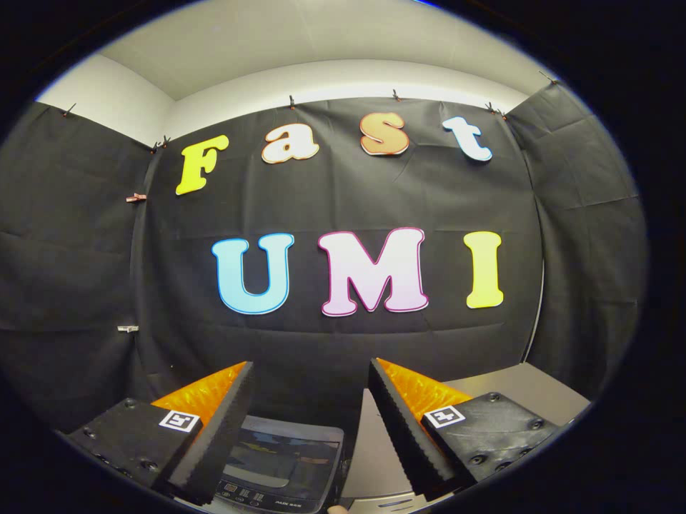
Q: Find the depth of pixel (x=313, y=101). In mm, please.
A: 873 millimeters or so.
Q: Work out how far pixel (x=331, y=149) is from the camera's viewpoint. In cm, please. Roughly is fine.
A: Around 82 centimeters.
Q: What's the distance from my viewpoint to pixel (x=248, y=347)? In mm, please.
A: Estimated at 729 millimeters.
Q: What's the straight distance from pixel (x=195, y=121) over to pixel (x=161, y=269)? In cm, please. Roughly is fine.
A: They're about 137 centimeters apart.
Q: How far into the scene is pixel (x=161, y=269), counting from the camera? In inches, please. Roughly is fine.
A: Approximately 31 inches.
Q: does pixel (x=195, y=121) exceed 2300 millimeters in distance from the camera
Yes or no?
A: no
